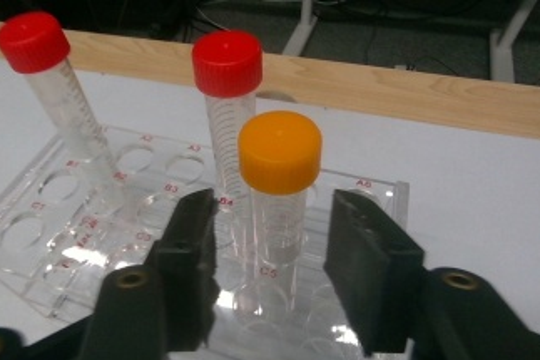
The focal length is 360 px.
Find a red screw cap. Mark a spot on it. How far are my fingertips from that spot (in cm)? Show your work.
Where the fingertips would meet: pixel (265, 221), depth ~ 11.2 cm
Red screw cap: pixel (32, 41), depth ~ 11.6 cm
Ahead = object depth - fingertip depth = 11.6 - 11.2 = 0.4 cm
Right of the fingertips ~ -7.4 cm
Down from the fingertips ~ -5.8 cm
Distance = sqrt(ahead**2 + right**2 + down**2) = sqrt(0.4**2 + (-7.4)**2 + (-5.8)**2) = 9.4 cm
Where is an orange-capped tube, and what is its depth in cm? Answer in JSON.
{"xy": [280, 136], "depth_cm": 8.8}
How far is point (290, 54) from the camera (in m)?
1.402
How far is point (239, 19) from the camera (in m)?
1.649
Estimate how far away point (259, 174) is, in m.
0.087
